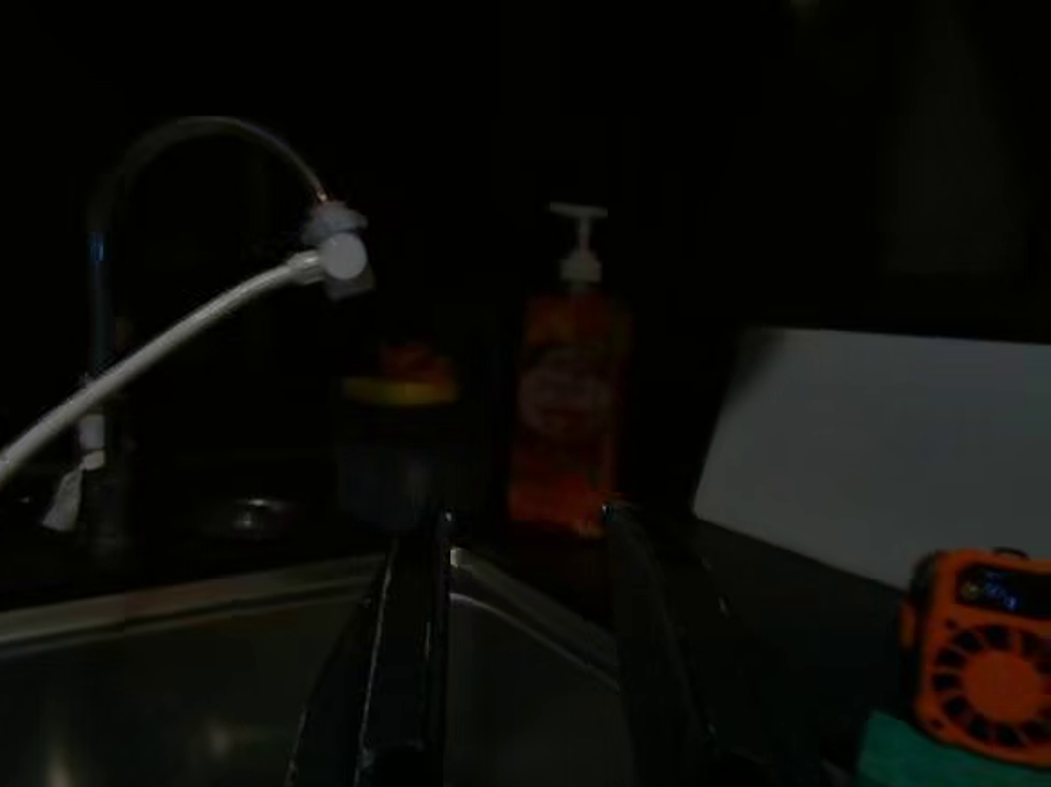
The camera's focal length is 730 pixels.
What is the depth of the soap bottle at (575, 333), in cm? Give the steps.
Actual size: about 27.5 cm
Edge pixels: (557, 528), (588, 207)
Size in the image = sqrt((588 - 557)^2 + (528 - 207)^2) = 322 px
Depth = focal length * actual size / size in the image = 730 * 27.5 / 322 = 62.3 cm
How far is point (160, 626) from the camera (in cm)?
49.8
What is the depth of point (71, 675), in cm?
46.9
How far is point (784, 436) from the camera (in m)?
0.661
